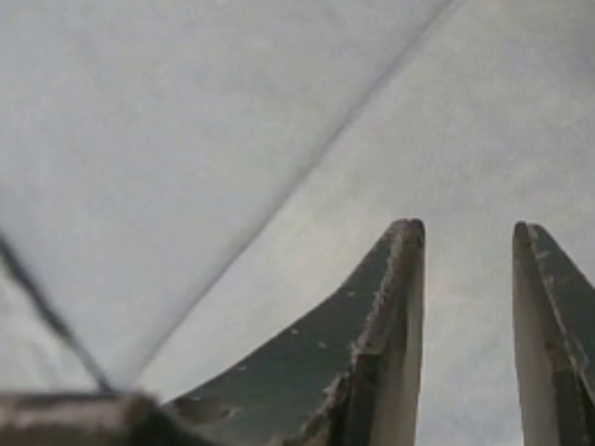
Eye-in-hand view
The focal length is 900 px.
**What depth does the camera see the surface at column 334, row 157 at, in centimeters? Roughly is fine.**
Somewhere near 30 cm.

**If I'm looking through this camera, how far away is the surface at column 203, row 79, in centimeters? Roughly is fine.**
About 33 cm from the camera.

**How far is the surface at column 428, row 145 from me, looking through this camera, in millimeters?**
Maybe 272 mm.

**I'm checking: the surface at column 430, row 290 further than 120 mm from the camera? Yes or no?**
Yes.

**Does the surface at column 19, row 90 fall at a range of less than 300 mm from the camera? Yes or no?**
No.

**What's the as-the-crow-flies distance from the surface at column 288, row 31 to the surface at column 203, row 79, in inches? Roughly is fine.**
2 in or so.

